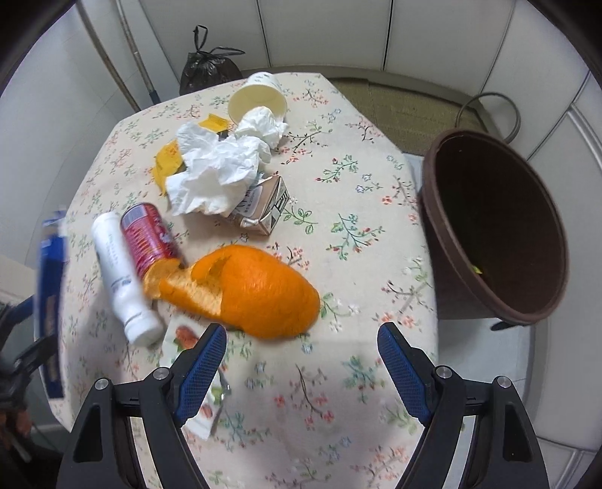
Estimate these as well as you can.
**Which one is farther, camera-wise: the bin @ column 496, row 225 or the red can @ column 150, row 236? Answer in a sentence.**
That would be the bin.

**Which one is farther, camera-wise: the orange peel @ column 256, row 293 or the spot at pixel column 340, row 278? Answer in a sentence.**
That would be the spot at pixel column 340, row 278.

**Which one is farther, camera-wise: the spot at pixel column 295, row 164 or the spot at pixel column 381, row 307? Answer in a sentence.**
That would be the spot at pixel column 295, row 164.

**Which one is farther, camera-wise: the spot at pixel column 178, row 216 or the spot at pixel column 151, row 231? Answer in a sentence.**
That would be the spot at pixel column 178, row 216.

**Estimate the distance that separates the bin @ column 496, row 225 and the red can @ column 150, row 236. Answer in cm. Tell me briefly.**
~50.2 centimetres

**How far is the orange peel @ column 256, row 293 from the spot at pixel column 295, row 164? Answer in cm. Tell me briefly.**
Approximately 16.0 centimetres.

